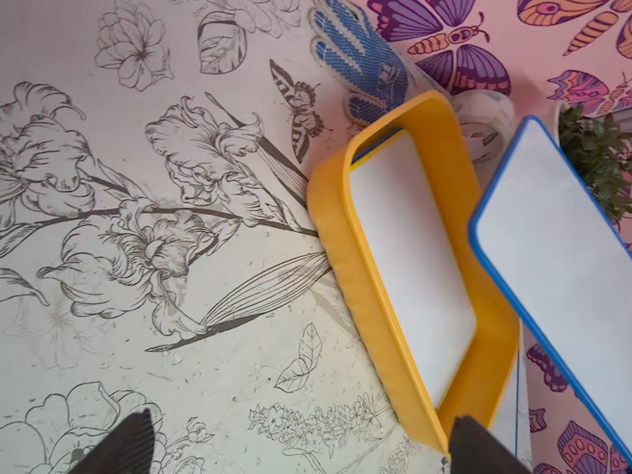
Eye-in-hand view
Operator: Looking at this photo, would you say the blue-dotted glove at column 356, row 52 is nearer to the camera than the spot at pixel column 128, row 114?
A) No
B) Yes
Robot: A) No
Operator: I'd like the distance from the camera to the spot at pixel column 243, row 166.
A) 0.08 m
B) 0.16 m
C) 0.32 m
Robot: C) 0.32 m
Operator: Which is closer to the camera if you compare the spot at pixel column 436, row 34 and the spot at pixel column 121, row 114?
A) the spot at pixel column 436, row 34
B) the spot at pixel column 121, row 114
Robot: B) the spot at pixel column 121, row 114
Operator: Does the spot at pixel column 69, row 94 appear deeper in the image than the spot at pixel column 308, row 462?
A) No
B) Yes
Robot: A) No
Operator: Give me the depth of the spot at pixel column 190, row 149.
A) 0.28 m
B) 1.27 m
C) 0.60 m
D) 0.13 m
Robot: A) 0.28 m
